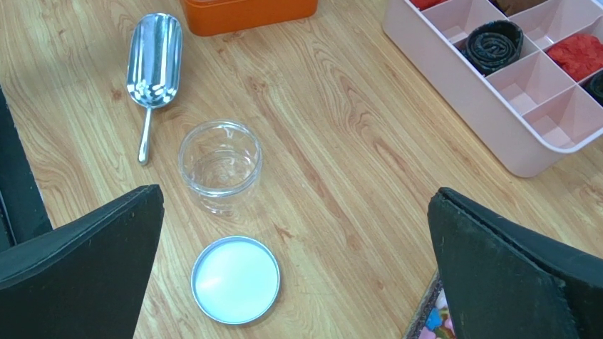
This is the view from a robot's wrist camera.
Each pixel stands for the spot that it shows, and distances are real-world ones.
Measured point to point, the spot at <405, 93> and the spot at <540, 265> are 0.529 metres apart.
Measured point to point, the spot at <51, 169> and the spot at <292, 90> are 0.291 metres apart.
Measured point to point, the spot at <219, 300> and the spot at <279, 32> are 0.361 metres apart.
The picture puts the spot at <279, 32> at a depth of 0.620 metres.
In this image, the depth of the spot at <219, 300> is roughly 0.449 metres.
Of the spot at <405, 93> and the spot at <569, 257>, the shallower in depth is the spot at <569, 257>.
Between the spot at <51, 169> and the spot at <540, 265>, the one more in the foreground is the spot at <540, 265>.
